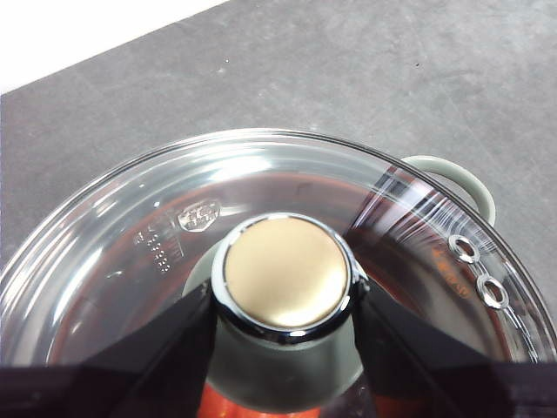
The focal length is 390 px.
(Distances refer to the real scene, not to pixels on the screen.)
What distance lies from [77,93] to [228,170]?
0.33 m

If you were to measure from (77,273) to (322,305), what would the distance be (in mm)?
141

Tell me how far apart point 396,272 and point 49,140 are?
1.274 ft

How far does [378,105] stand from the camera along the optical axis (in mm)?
475

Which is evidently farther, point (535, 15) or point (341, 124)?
point (535, 15)

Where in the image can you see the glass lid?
[287,183]

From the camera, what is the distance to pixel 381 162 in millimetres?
238

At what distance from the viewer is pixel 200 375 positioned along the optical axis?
0.356 ft

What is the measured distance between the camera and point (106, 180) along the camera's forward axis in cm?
21.6

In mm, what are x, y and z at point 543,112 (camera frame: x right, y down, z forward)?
(307, -115, 471)

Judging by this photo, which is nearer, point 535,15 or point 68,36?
point 68,36

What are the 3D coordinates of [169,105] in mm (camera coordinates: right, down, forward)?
(-134, -120, 460)

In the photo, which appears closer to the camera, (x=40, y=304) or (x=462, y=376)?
(x=462, y=376)

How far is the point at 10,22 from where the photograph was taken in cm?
42.2

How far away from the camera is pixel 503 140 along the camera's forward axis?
1.455 feet

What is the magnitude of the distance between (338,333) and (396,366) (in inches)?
1.08

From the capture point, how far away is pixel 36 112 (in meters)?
0.45

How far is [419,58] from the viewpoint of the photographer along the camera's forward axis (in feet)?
1.74
